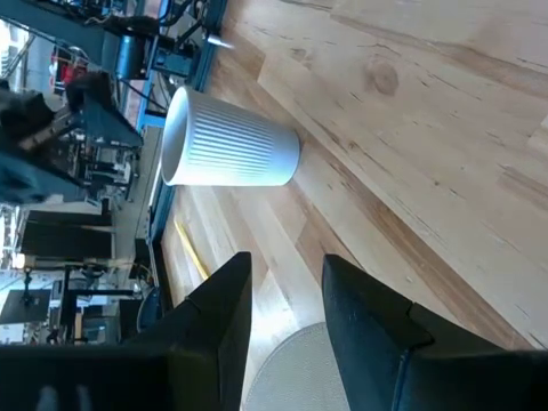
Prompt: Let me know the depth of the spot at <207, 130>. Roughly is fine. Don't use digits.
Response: Twenty-nine centimetres.

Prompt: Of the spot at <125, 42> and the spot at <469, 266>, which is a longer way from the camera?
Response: The spot at <125, 42>.

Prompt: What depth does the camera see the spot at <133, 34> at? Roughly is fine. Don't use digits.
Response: Fifty-four centimetres.

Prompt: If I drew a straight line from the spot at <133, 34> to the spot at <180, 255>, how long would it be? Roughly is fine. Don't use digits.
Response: Thirty-six centimetres.

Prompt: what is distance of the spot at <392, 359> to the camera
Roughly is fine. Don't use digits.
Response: Six centimetres.

